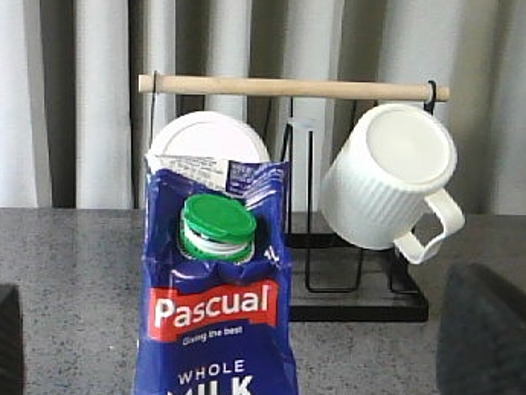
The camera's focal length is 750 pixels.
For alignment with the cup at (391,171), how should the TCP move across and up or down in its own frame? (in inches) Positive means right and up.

[4.2, -5.3]

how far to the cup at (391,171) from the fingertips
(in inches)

16.7

